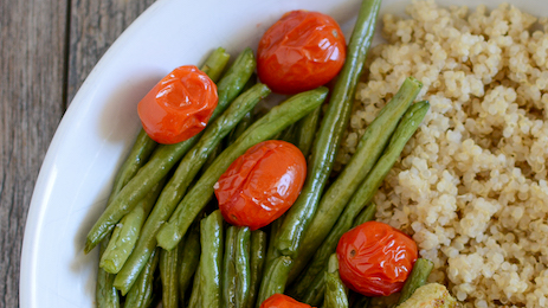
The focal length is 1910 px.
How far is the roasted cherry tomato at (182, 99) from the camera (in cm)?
65.8
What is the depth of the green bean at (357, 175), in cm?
67.1
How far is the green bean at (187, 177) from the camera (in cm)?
66.9
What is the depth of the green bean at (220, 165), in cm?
67.1
